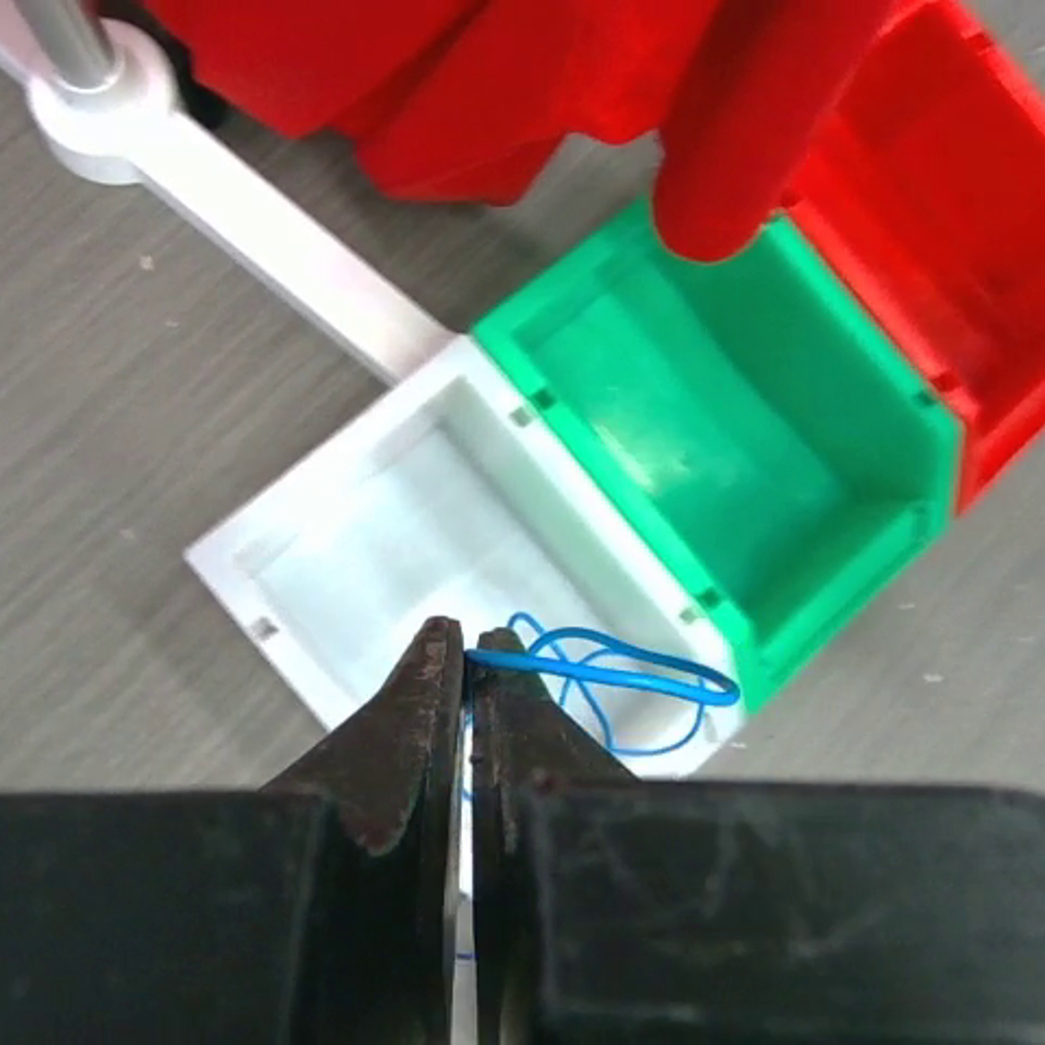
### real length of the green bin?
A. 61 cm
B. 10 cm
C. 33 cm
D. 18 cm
D. 18 cm

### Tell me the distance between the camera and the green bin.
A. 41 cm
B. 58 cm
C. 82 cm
A. 41 cm

